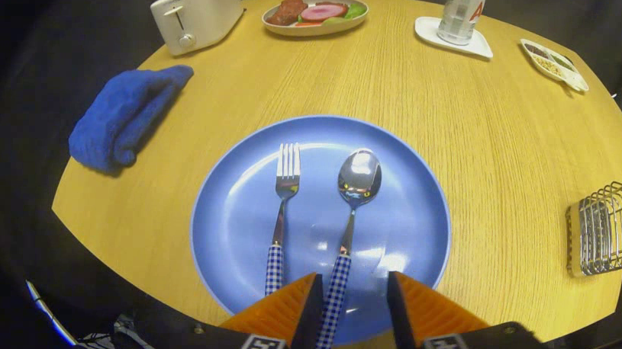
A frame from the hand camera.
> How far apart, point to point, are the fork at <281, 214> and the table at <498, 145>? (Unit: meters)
Estimated: 0.248 m.
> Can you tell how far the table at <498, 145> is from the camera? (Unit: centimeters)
It's roughly 22.3 cm from the lens.
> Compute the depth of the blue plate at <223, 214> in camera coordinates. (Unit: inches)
Around 8.4 in.
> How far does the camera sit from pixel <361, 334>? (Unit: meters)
Somewhere near 0.141 m.
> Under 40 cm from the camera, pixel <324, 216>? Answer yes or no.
Yes
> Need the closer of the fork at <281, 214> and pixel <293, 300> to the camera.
It looks like pixel <293, 300> is nearer.
